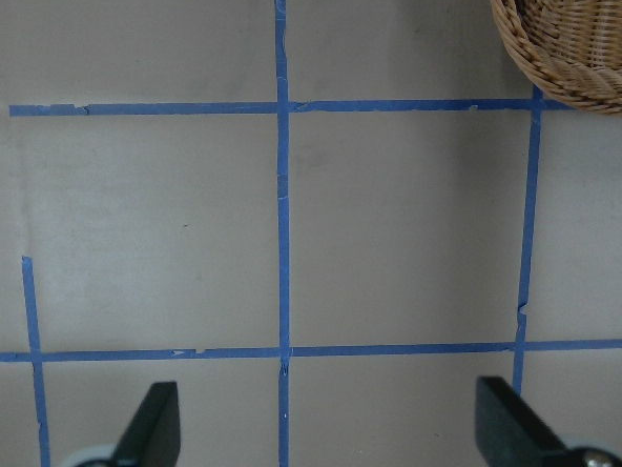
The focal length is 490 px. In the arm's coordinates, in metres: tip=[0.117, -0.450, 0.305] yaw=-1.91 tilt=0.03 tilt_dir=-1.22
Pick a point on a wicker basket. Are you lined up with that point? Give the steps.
Wicker basket: pixel (557, 9)
Spot straight below the gripper: (294, 245)
Offset right in the picture ≈ 0.233 m
Offset up in the picture ≈ 0.207 m
Picture right, in the arm's axes = (cos(yaw), sin(yaw)) = (cos(-1.91), sin(-1.91)) = (-0.333, -0.943)
Picture up, in the arm's axes = (-sin(yaw), cos(yaw)) = (0.943, -0.333)
Move = offset right * picture right + offset up * picture up = 0.233 * (-0.333, -0.943) + 0.207 * (0.943, -0.333) = (0.118, -0.289) m
New position = tip + move = (0.117, -0.450) + (0.118, -0.289) = (0.235, -0.739) m
Distance to move = sqrt(0.118^2 + (-0.289)^2) = 0.312 m
Lined up (within 0.02 m)? 0.312 >= 0.02, so no
